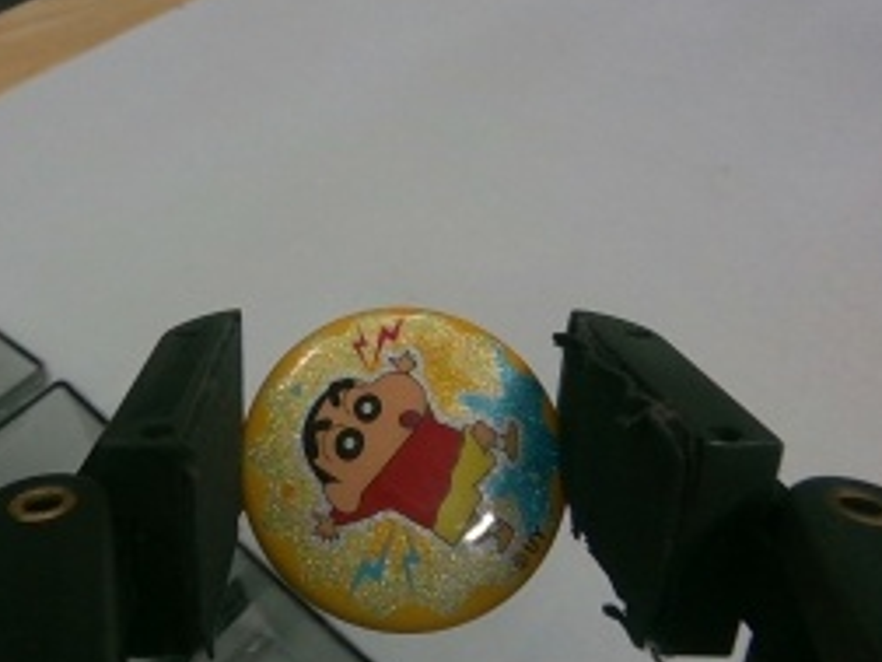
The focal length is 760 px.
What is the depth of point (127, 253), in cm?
27.0
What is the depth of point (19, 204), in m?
0.286
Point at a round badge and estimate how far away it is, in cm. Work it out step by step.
Location: (400, 443)
Endpoints: (404, 309), (404, 632)
Apparent span = 632 − 309 = 323 px
True span ≈ 3.8 cm
Depth = focal length × true span / apparent span = 760 × 3.8 / 323 = 8.9 cm
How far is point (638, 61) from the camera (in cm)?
33.5
